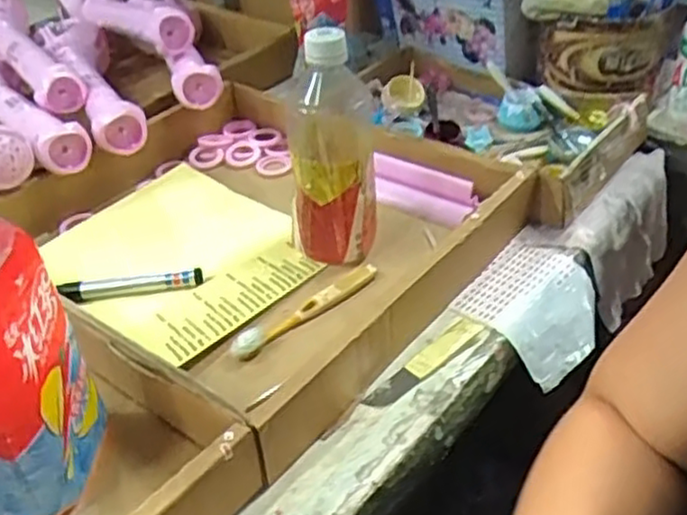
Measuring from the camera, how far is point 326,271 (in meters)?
0.603

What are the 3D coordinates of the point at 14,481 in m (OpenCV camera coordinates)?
(-0.181, 0.124, 0.399)

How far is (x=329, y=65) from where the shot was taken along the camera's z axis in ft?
1.734

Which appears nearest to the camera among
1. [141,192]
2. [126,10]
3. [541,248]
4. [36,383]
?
[36,383]

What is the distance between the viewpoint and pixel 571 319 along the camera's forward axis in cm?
56.9

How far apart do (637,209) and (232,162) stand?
0.409 metres

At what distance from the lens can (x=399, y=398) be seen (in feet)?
1.633

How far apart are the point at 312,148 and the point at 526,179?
18.3cm

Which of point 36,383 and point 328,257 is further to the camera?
point 328,257

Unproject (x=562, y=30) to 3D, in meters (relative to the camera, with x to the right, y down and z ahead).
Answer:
(0.225, -0.234, 0.744)

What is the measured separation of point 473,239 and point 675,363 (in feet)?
0.797

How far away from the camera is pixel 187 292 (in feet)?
1.874

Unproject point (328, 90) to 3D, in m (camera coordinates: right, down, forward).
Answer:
(-0.011, -0.126, 0.546)

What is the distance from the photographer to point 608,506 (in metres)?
0.321

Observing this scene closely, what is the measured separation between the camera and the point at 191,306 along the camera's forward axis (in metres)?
0.553

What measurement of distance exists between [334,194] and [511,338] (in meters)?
0.176

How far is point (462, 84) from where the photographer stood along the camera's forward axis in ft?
2.801

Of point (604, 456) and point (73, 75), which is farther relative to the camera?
point (73, 75)

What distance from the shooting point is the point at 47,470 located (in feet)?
1.327

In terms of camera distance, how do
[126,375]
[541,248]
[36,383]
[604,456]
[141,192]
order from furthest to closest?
[141,192]
[541,248]
[126,375]
[36,383]
[604,456]

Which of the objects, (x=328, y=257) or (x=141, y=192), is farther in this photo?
(x=141, y=192)

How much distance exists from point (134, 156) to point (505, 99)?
0.392m

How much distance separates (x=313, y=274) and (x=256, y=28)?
1.540ft
